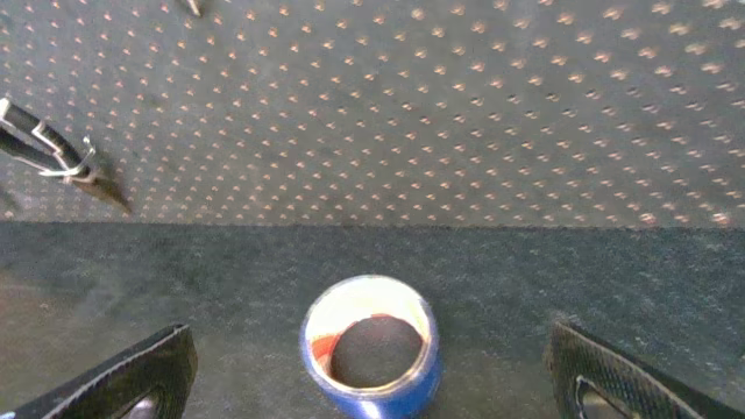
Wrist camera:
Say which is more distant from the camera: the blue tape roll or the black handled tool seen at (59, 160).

black handled tool

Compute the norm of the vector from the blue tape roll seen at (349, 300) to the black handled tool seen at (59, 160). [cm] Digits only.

30.8

